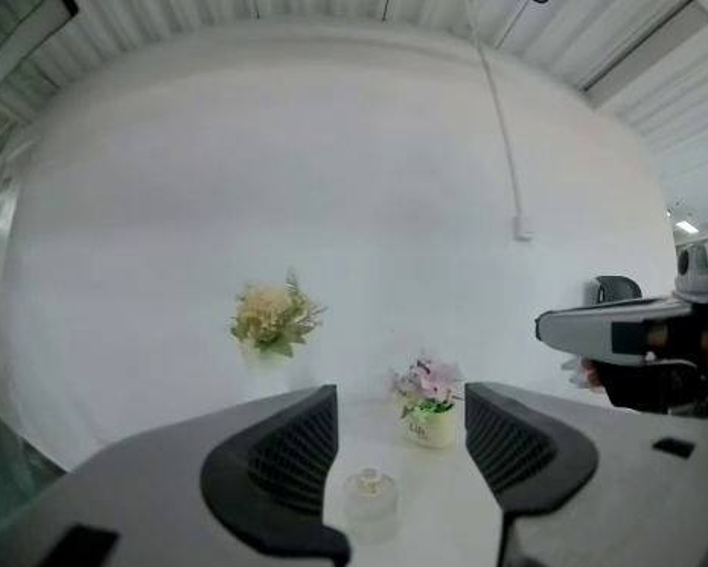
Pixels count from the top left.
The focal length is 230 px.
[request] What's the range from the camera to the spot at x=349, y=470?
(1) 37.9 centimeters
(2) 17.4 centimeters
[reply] (1) 37.9 centimeters
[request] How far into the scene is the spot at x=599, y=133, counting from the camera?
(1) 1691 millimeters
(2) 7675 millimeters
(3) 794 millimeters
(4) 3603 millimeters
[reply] (3) 794 millimeters
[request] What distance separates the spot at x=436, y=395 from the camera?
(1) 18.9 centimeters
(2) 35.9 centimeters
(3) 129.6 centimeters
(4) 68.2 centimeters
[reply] (2) 35.9 centimeters
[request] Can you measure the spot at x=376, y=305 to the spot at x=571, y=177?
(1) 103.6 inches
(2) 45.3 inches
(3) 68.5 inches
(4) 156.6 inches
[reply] (2) 45.3 inches
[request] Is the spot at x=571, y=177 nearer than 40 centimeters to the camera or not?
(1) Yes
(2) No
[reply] (2) No
